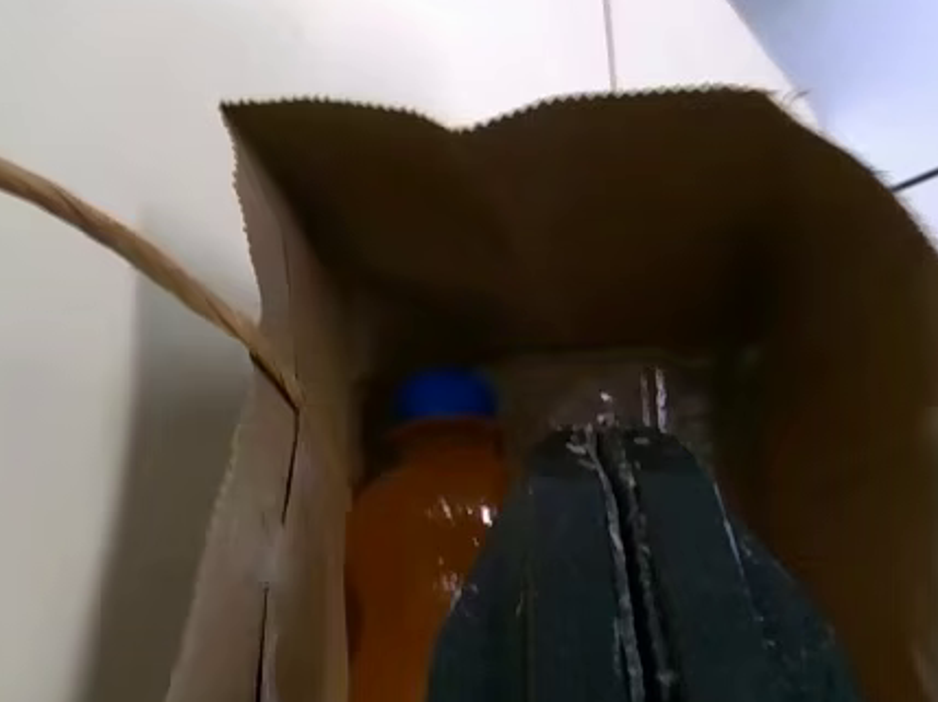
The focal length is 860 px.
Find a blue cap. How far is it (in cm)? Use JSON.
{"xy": [444, 394], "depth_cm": 18.8}
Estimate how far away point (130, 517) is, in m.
0.187
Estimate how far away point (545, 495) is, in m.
0.074
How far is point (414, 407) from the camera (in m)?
0.185
